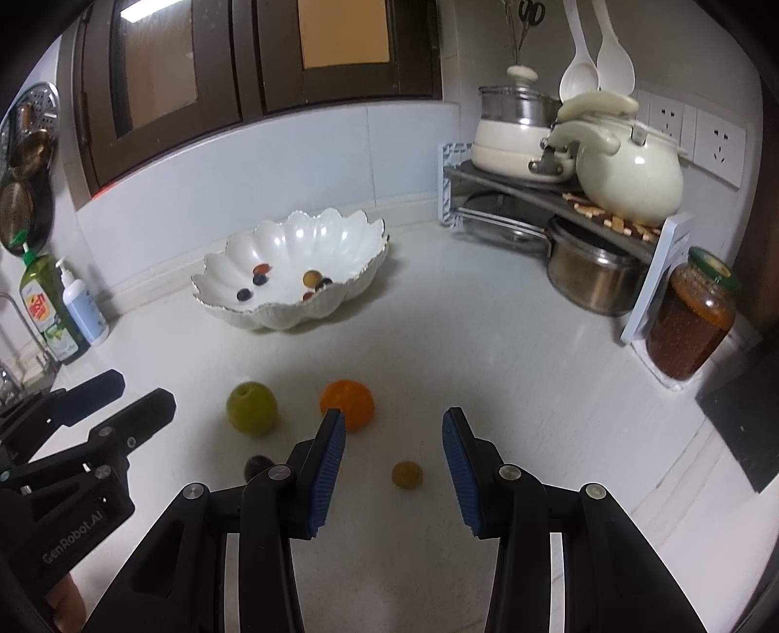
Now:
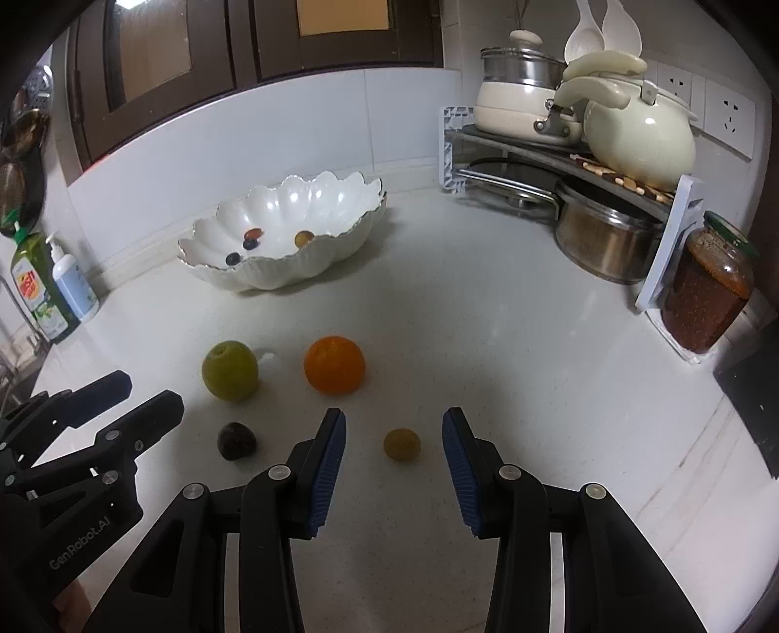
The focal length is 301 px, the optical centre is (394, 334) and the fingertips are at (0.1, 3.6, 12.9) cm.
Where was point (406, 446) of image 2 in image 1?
[411, 476]
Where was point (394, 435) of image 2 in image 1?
[400, 466]
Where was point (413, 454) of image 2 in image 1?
[417, 483]
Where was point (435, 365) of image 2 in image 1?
[435, 402]
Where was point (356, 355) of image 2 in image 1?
[366, 396]
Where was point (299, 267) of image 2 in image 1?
[311, 311]
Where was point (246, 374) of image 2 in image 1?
[267, 412]
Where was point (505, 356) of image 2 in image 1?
[500, 385]
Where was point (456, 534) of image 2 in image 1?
[454, 549]
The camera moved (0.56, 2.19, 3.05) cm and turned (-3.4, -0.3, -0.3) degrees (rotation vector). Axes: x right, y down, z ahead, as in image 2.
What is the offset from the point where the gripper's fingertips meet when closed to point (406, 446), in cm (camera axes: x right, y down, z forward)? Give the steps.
Same point in image 1: (411, 476)
Lens distortion: small
Without the rotation = (411, 476) rotated by (3.4, 0.3, 0.3) degrees = (411, 455)
Disparity in y = 455 - 446 = 9 px, too small to triangulate
Depth by eye: about 17.3 cm
Right of the camera: about 0.7 cm
Down from the camera: about 6.8 cm
Offset = (right, down, depth) - fingertips = (0.7, 6.8, 17.3) - (0.1, 3.6, 12.9) = (0.6, 3.2, 4.4) cm
Between the fingers? no
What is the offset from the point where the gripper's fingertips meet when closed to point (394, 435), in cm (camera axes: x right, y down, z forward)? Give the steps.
Same point in image 1: (400, 466)
Lens distortion: too large to triangulate
Depth by eye: about 17.8 cm
Right of the camera: about 0.0 cm
Down from the camera: about 6.2 cm
Offset = (right, down, depth) - fingertips = (0.0, 6.2, 17.8) - (0.1, 3.6, 12.9) = (-0.1, 2.6, 4.9) cm
Between the fingers? no
